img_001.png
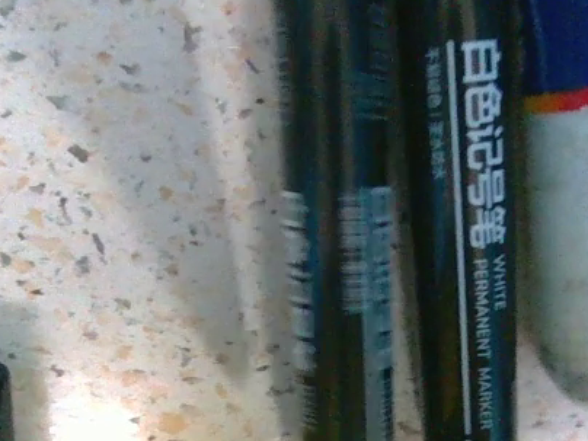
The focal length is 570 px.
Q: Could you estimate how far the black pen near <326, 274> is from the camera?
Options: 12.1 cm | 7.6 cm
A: 7.6 cm
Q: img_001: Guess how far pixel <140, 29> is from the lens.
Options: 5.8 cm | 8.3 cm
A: 8.3 cm
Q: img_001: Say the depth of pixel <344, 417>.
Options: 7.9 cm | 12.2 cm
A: 7.9 cm
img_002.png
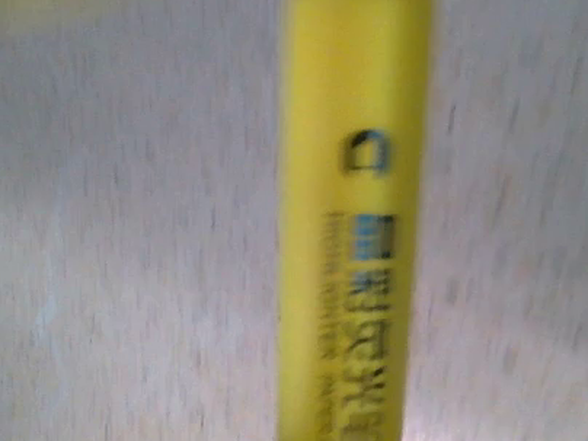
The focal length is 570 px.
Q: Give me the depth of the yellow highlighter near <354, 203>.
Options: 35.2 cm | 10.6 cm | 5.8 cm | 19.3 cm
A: 5.8 cm
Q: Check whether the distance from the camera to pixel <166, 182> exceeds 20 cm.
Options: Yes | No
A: Yes
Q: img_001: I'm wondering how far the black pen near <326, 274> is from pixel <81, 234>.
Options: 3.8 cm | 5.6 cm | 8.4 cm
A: 3.8 cm
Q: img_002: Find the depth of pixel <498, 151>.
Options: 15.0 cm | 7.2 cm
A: 15.0 cm
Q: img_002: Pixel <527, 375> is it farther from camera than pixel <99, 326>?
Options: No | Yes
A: No
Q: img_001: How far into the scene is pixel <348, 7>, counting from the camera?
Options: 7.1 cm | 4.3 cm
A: 7.1 cm
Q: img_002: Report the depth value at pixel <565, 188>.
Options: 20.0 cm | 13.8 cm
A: 13.8 cm
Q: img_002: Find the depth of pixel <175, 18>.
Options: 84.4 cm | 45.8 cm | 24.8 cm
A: 24.8 cm
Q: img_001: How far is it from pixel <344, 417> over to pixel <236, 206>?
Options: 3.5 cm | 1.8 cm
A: 3.5 cm
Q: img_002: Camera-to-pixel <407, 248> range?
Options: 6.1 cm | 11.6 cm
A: 6.1 cm
